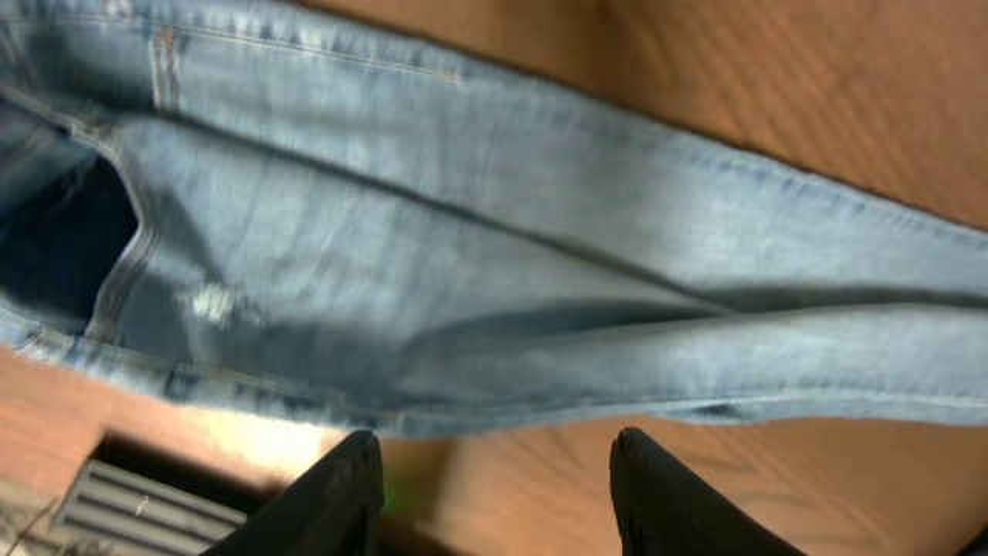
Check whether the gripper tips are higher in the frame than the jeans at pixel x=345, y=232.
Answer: no
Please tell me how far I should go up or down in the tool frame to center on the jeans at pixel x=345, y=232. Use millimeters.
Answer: 33 mm down
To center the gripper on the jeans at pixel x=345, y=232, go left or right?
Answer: left
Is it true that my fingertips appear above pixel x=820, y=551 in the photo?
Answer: yes
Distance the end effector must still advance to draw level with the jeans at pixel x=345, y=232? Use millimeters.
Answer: 204 mm
